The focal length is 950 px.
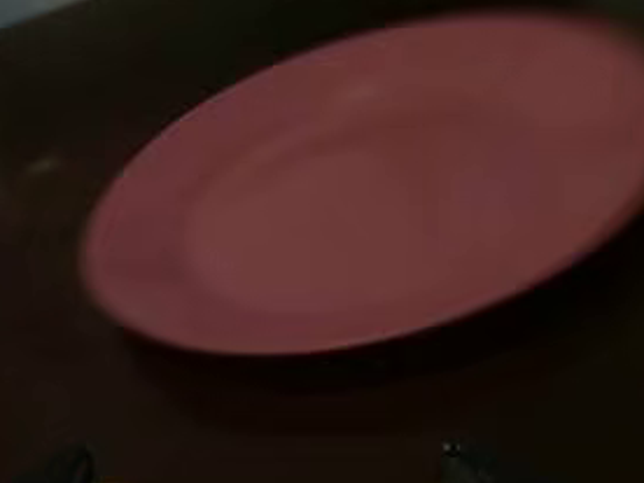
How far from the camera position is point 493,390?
25.7cm

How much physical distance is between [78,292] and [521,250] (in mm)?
164

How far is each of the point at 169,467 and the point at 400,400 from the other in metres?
0.067

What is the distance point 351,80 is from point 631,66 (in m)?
0.107

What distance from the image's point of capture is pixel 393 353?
279 millimetres

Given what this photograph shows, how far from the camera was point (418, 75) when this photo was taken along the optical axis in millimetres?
395

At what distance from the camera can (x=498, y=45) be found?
388 mm

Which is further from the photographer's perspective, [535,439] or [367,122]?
[367,122]

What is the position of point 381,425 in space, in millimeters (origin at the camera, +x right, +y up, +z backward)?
(16, -49, -256)

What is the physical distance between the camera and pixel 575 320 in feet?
0.888

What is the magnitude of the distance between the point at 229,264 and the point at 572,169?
0.115 metres

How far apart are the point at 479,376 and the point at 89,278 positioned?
14.5cm

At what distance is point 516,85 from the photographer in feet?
1.224

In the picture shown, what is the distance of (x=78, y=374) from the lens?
315 mm

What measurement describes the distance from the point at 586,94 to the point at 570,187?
0.052 m

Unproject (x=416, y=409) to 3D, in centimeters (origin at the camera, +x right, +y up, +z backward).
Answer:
(2.5, -4.5, -25.8)

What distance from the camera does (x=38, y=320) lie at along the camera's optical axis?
13.80 inches

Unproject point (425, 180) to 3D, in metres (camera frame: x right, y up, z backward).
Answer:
(0.035, 0.020, -0.349)

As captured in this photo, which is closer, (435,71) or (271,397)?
(271,397)

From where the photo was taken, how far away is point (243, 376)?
289mm
